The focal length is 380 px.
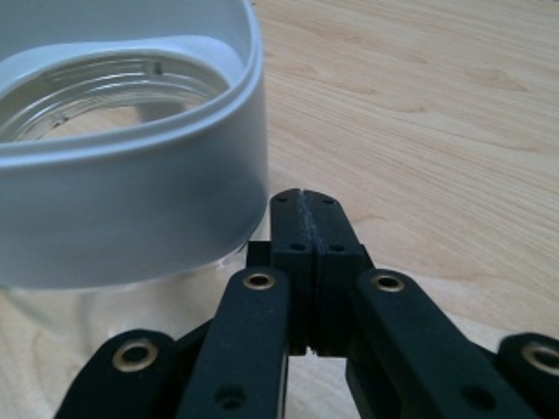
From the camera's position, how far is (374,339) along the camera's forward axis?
6.3 centimetres

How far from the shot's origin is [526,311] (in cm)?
14.9

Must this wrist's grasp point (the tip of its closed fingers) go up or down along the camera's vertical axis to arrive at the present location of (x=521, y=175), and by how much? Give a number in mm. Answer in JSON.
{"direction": "up", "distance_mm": 21}

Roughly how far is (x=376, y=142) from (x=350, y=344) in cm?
15.6

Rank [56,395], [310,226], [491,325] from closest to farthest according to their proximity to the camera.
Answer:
[310,226] → [56,395] → [491,325]

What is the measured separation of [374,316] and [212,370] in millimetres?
29

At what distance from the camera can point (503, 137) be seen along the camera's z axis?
0.219 metres

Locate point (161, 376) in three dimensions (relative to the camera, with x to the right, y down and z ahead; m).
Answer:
(-0.017, 0.024, 0.053)

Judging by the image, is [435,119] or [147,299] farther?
[435,119]

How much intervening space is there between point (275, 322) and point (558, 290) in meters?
0.148

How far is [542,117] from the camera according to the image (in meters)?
0.232

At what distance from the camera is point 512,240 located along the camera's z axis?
17.1 cm

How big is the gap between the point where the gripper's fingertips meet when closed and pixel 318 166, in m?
0.094

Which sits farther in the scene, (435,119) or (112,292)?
(435,119)

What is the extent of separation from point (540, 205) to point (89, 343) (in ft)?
0.685

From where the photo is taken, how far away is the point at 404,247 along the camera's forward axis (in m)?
0.168

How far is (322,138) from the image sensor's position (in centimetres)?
21.5

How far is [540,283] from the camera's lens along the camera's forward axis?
15.7cm

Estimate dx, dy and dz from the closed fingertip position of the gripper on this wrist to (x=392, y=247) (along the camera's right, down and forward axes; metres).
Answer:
(0.044, 0.013, 0.057)

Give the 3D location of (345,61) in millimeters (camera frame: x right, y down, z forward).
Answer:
(47, -106, 272)

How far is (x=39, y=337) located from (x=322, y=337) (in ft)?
0.382

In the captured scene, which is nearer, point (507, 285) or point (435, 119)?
point (507, 285)

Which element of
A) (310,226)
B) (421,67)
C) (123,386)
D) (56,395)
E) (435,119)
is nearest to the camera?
(123,386)

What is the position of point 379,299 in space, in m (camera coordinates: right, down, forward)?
(0.018, 0.016, 0.067)

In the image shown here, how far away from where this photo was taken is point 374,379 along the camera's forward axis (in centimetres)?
6.8

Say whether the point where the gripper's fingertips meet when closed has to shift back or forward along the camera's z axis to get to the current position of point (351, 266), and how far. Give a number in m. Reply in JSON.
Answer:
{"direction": "back", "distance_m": 0.032}

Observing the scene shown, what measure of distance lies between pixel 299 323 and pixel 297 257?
1.4cm
